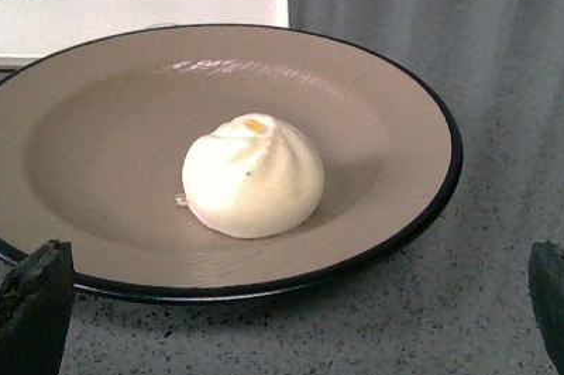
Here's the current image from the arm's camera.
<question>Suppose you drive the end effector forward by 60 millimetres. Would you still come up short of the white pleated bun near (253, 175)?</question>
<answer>yes</answer>
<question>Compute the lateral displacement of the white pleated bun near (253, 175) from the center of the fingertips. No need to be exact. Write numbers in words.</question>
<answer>four millimetres to the left</answer>
